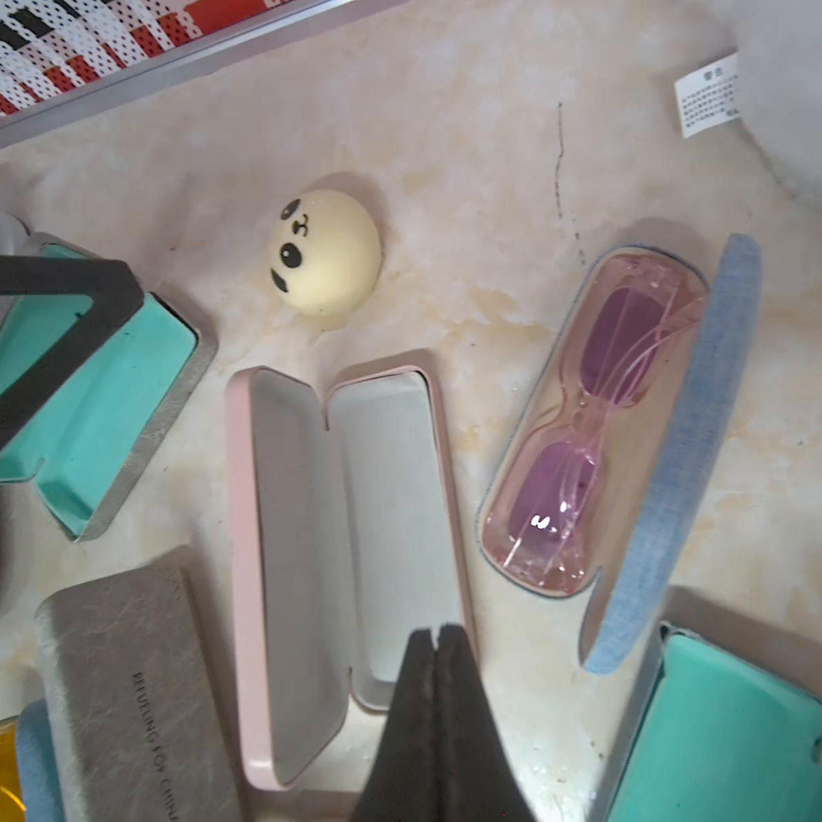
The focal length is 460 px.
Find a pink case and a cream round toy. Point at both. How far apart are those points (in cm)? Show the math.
Pink case: at (367, 569), depth ≈ 26.5 cm
Cream round toy: at (326, 252), depth ≈ 26.1 cm
Difference in the image plane ≈ 17.0 cm
Depth difference = 26.5 - 26.1 = 0.4 cm
Straight-line distance = sqrt(difference in the image plane^2 + depth difference^2) = sqrt(17.0^2 + 0.4^2) = 17.0 cm
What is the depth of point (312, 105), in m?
0.334
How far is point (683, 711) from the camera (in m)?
0.199
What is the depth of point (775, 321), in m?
0.218
